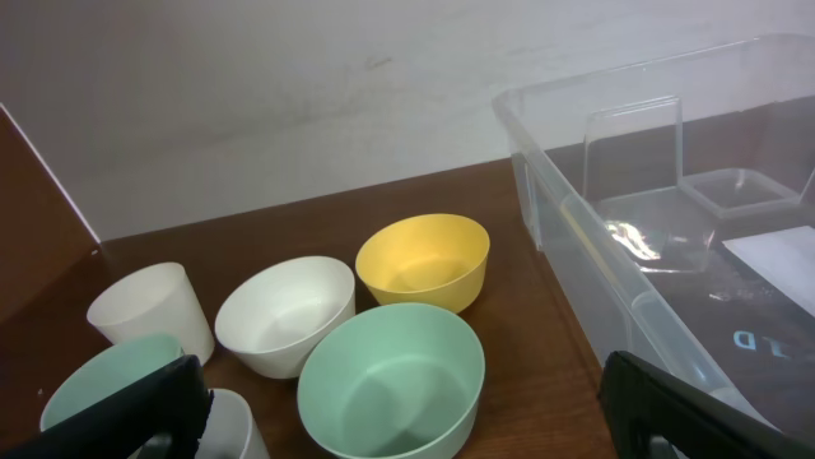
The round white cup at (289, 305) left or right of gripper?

left

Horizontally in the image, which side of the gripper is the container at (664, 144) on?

right

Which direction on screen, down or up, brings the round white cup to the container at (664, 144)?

up

